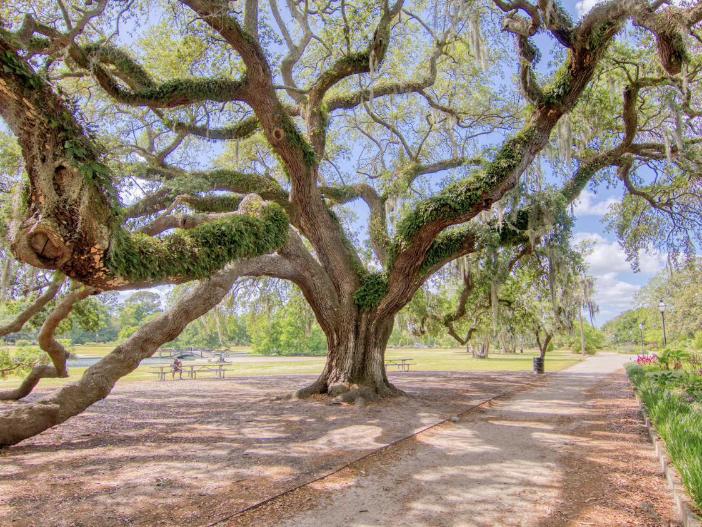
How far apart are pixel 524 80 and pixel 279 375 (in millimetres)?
15513

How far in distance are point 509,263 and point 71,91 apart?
1172cm

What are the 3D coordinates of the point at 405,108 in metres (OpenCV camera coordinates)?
(1.92, -5.45, 13.14)

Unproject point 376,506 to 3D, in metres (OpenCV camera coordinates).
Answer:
(0.23, 2.20, 3.38)

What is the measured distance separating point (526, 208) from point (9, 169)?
1095 centimetres

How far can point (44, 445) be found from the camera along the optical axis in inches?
209

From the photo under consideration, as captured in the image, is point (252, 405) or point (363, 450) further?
point (252, 405)

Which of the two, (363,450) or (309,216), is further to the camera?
(309,216)

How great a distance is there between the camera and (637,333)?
64.8 meters

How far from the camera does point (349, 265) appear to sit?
9.67 meters

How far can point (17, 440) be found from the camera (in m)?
5.15

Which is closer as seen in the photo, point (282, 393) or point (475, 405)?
point (475, 405)

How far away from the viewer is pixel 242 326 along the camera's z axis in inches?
2330

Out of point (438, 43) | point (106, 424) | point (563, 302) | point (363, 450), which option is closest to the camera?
point (363, 450)

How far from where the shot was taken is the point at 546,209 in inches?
320

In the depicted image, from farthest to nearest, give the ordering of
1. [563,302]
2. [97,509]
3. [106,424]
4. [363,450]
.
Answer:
[563,302]
[106,424]
[363,450]
[97,509]

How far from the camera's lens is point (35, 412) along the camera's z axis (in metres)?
5.27

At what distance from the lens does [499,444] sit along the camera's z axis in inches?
213

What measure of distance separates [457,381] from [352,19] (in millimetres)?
12239

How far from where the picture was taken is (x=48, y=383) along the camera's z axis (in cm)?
1506

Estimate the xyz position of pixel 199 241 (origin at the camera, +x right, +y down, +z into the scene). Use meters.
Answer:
(-2.29, -0.32, 5.65)

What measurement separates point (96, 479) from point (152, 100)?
6.25 metres

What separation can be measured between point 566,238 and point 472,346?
27613mm
